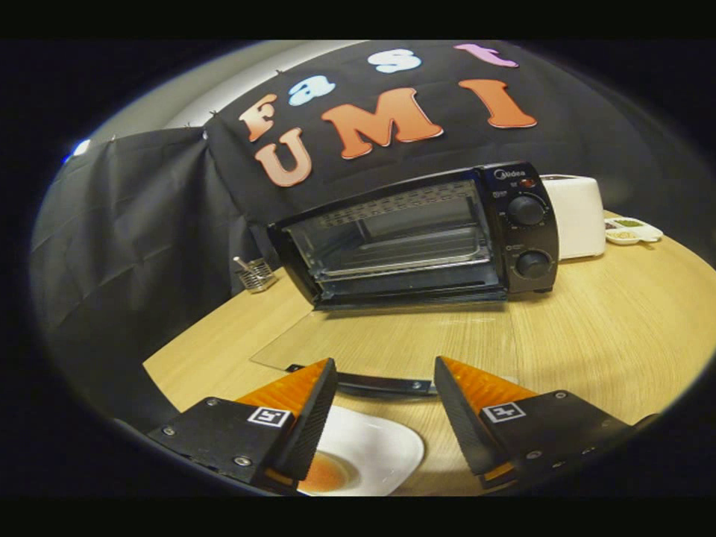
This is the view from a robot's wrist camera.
[request] Which of these is closer to the viewer: pixel (543,400) or the white toaster located at (578,216)?
[reply] pixel (543,400)
[request] Between pixel (382,187) and pixel (525,260), which is nearer the lens?
[reply] pixel (525,260)
[request] Measured from the camera, is pixel (418,281) farther than pixel (333,290)? Write 1 for yes and 0 for no.
[reply] 0
